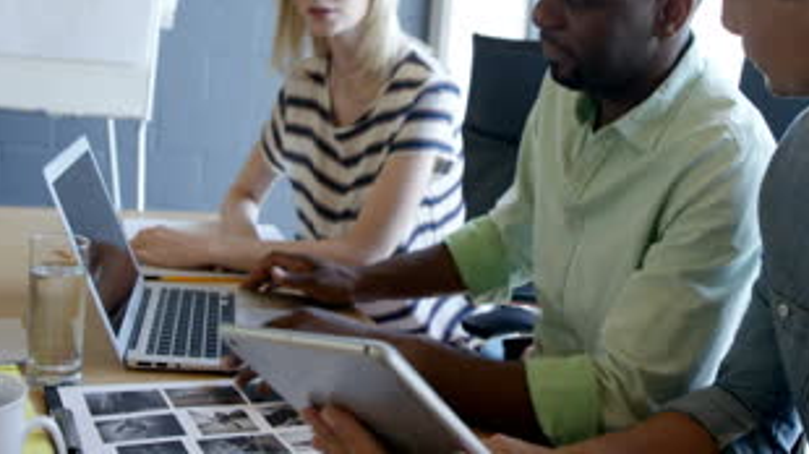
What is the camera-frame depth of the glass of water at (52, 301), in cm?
104.9
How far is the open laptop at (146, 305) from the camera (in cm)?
123.9
